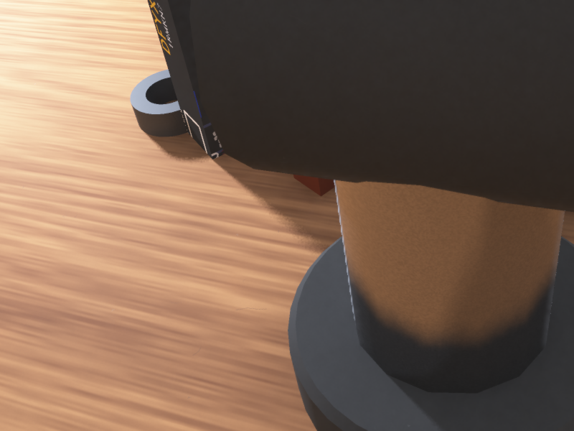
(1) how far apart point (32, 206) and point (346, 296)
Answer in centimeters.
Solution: 24 centimetres
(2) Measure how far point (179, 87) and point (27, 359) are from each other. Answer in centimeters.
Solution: 19 centimetres
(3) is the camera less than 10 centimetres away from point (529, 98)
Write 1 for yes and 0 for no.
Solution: 0
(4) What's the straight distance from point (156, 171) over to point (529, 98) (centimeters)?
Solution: 34 centimetres
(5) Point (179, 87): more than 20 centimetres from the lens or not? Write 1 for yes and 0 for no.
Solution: 1
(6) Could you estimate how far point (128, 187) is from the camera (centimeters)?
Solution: 48 centimetres
